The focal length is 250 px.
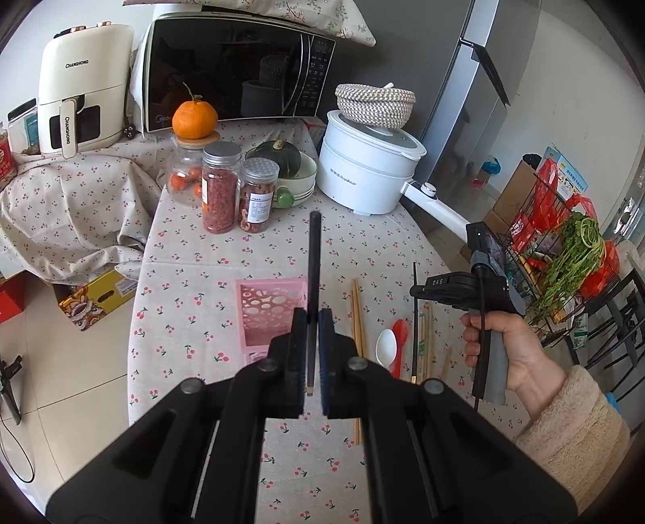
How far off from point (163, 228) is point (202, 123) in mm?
193

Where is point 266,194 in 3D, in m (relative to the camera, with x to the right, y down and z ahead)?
(-0.071, -0.093, 0.382)

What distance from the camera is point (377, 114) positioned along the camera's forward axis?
0.423 meters

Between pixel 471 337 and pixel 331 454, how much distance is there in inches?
8.23

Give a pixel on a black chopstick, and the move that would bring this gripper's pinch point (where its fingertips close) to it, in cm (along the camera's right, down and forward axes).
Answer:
[313, 274], offset (0.1, -2.4, -0.5)

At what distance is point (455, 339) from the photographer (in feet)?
1.193

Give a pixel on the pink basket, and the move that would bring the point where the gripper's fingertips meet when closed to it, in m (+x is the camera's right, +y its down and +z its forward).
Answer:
(267, 310), offset (-0.050, 0.031, 0.148)

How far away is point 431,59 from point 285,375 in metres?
0.762

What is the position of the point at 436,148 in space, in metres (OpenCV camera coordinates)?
(0.341, -0.286, 0.574)

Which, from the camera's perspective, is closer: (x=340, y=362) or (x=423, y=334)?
(x=340, y=362)

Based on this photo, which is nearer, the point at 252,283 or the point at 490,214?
the point at 252,283

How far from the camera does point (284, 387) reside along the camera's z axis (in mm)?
74

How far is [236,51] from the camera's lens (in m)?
0.369

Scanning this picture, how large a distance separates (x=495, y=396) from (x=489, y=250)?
0.169m

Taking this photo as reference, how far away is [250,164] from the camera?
363mm

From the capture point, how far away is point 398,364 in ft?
1.019

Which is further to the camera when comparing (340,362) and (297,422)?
(297,422)

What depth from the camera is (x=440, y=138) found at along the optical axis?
0.551 meters

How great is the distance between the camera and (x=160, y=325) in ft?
0.888
